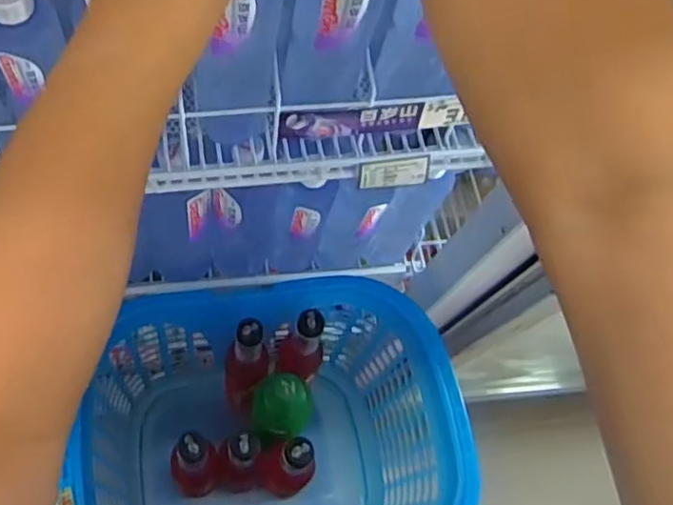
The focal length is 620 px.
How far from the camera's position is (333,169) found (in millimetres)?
564

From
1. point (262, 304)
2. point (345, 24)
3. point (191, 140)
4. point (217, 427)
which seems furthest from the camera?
point (217, 427)

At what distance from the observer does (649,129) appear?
23.5 centimetres

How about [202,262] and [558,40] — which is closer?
[558,40]

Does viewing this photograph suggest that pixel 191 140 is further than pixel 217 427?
No

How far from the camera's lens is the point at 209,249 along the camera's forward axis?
0.78 m

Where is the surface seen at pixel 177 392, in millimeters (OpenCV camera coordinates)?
(-225, 196, 837)

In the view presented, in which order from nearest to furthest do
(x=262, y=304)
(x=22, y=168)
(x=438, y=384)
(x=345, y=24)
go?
(x=22, y=168) → (x=345, y=24) → (x=438, y=384) → (x=262, y=304)

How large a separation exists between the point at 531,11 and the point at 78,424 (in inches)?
21.70

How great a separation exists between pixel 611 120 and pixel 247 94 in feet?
1.15

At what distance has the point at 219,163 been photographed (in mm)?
550

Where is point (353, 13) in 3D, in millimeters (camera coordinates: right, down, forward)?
(8, -164, 434)

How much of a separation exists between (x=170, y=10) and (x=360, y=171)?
13.03 inches

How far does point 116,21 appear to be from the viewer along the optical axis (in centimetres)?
24.2

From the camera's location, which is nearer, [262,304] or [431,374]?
[431,374]

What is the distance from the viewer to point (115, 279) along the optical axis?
27.4 centimetres

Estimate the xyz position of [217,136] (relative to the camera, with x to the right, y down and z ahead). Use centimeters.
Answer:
(-11.0, -10.4, 54.8)

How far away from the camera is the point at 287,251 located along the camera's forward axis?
81.2cm

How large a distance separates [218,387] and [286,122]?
0.45 metres

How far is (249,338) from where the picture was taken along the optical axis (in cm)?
68.6

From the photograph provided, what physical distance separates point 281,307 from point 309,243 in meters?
0.09

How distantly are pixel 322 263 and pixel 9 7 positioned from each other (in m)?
0.54

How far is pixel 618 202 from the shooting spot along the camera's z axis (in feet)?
0.80
